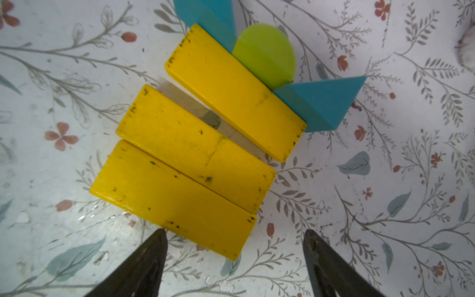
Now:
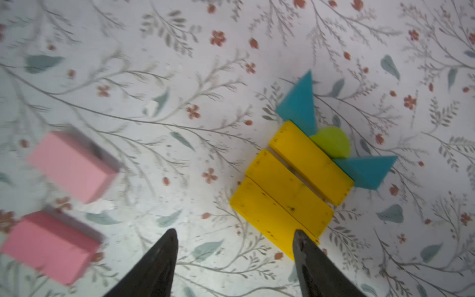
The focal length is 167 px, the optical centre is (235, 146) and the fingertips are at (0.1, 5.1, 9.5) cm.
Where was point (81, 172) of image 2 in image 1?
out of view
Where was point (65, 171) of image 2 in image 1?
out of view
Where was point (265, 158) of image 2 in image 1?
[145, 99]
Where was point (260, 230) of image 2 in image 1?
[155, 222]
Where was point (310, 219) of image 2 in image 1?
[240, 189]
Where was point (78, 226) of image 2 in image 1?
out of view
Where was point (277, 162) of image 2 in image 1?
[172, 104]
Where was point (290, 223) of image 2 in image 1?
[208, 202]
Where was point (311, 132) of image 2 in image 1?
[232, 41]
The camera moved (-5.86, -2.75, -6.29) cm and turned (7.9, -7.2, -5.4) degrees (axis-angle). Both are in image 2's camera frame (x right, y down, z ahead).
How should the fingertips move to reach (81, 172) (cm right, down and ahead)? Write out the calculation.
Same point in image 1: out of view, so can't triangulate
Estimated depth ≈ 14.1 cm
Right of the camera = (x - centre x) × depth / focal length = (81 - 235) × 14.1 / 167 = -13.0 cm
Down from the camera = (y - centre y) × depth / focal length = (172 - 146) × 14.1 / 167 = 2.2 cm
Offset = (right, down, depth) - fingertips = (-13.0, 2.2, 14.1) - (0.1, 5.1, 9.5) = (-13.1, -2.9, 4.6) cm
Between the fingers? no
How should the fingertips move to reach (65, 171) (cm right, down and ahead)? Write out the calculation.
Same point in image 1: out of view, so can't triangulate
Estimated depth ≈ 14.0 cm
Right of the camera = (x - centre x) × depth / focal length = (65 - 235) × 14.0 / 167 = -14.3 cm
Down from the camera = (y - centre y) × depth / focal length = (171 - 146) × 14.0 / 167 = 2.1 cm
Offset = (right, down, depth) - fingertips = (-14.3, 2.1, 14.0) - (0.1, 5.1, 9.5) = (-14.4, -3.0, 4.5) cm
Between the fingers? no
